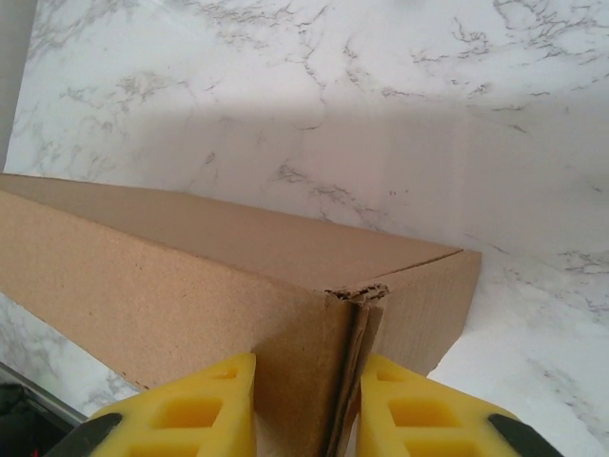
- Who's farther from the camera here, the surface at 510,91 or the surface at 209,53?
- the surface at 209,53
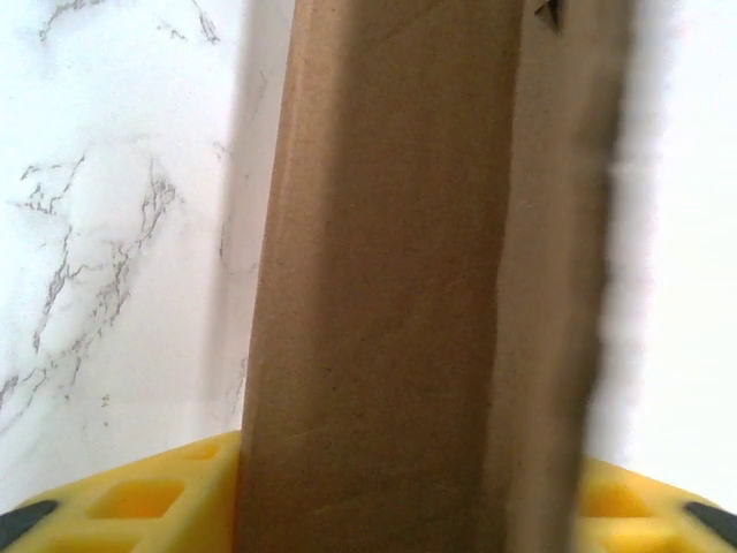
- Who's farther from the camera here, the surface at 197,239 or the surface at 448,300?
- the surface at 197,239
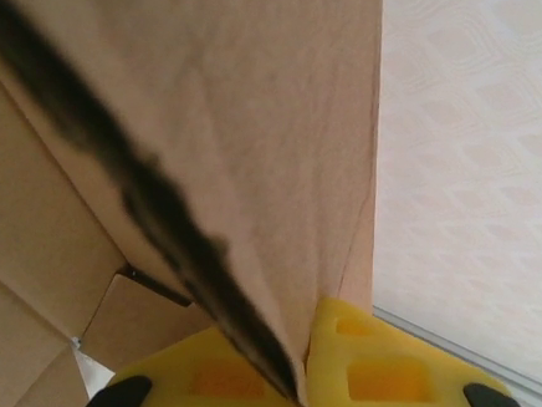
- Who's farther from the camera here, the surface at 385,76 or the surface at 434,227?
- the surface at 434,227
